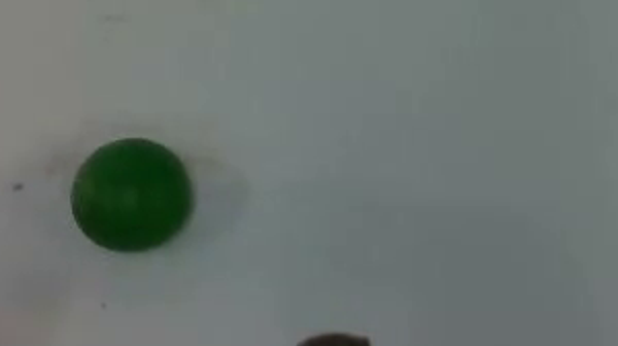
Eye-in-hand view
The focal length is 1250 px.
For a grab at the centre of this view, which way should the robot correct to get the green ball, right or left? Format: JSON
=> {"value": "left"}
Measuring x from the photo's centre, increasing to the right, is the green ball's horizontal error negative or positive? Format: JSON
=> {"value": "negative"}
